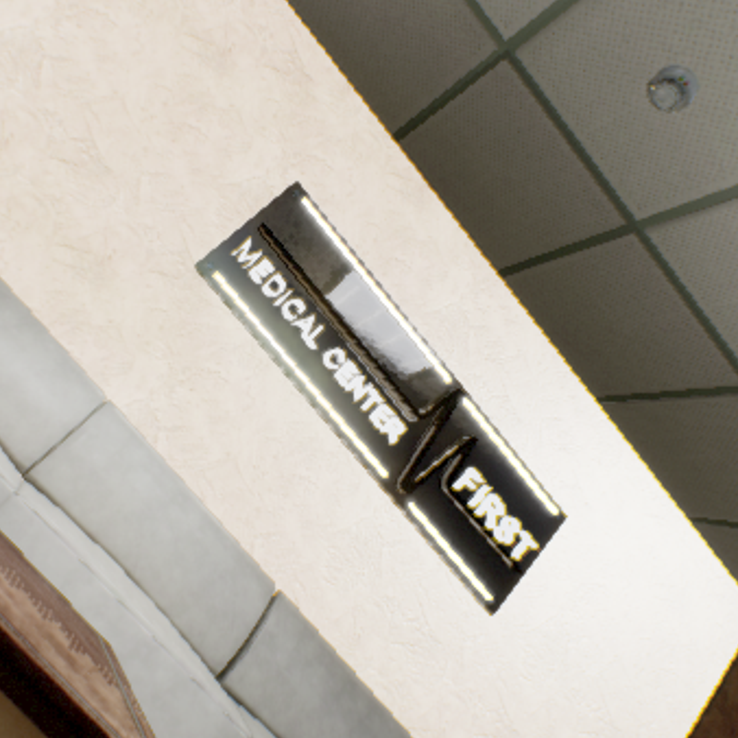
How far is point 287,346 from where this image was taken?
3556mm

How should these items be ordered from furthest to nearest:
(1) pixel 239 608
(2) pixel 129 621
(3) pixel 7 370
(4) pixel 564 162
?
(4) pixel 564 162, (1) pixel 239 608, (3) pixel 7 370, (2) pixel 129 621

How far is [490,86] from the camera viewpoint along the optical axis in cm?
336

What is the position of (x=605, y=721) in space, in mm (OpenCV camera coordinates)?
(1323, 2028, 4329)

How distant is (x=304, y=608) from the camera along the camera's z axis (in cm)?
352

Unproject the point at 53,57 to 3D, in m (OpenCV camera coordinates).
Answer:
(-1.54, -1.52, 3.18)

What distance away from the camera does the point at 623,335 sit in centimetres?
397

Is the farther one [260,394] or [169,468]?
[260,394]

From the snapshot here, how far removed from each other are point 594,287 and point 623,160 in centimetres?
80

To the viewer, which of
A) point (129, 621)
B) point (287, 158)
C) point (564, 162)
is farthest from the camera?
point (287, 158)

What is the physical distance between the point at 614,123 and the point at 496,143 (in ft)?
2.05

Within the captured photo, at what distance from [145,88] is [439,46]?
147 cm

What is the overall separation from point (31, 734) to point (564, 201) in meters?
3.33

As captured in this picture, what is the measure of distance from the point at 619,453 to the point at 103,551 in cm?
323

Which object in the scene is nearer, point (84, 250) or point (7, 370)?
point (7, 370)

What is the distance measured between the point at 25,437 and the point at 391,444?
1866mm

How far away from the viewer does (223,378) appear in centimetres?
343

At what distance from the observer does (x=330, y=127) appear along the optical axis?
12.7 feet

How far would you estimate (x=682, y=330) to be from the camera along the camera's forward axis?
3687 mm

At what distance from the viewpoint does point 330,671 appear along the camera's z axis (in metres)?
3.34

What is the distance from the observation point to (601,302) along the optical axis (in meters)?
3.90

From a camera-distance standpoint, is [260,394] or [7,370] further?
[260,394]

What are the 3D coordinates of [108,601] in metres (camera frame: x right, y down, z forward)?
(-0.87, 0.77, 2.24)
